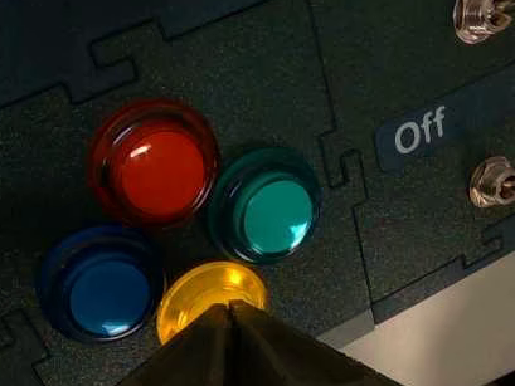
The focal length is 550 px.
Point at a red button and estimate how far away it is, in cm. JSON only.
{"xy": [151, 169], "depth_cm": 12.3}
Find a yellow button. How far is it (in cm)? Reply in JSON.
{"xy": [204, 292], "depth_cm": 14.4}
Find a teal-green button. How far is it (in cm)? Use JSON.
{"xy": [267, 208], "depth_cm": 13.7}
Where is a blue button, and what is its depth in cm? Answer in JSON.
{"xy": [102, 286], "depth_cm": 13.0}
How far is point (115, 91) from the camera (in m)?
0.123
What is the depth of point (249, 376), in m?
0.112
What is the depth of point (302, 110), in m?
0.141
